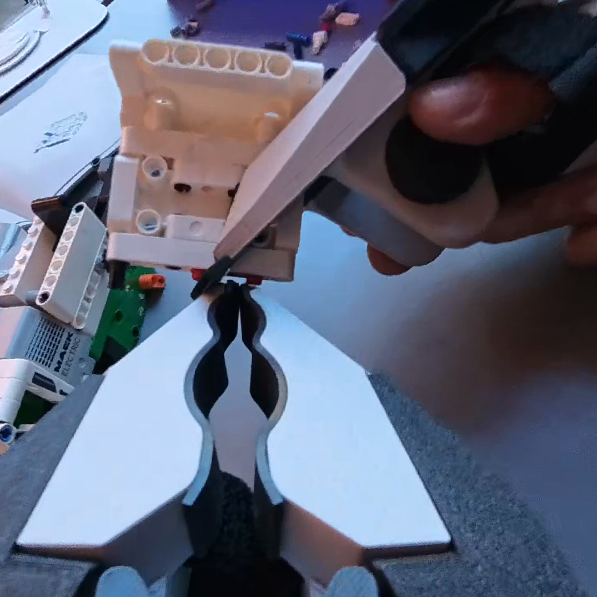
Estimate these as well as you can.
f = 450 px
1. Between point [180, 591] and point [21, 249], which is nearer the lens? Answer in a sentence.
Between point [21, 249] and point [180, 591], the one closer to the camera is point [180, 591].
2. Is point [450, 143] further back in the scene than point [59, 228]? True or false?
false
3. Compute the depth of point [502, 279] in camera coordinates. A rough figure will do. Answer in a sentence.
The distance between the camera and point [502, 279] comes out to 8 inches.
